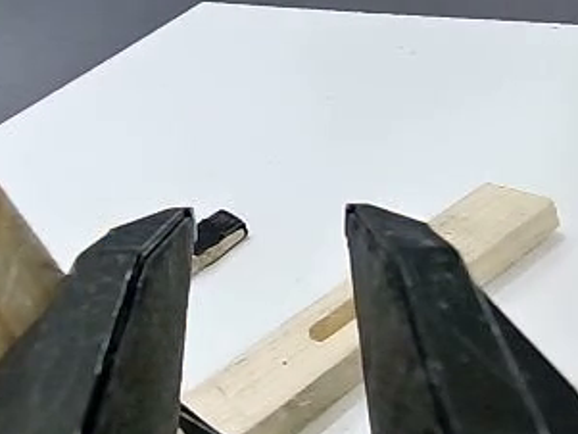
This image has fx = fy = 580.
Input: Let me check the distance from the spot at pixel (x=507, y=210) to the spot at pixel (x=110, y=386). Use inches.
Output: 9.5
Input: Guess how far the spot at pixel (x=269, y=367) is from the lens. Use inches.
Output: 9.5
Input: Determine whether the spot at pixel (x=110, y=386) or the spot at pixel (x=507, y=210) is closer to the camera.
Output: spot at pixel (x=110, y=386)
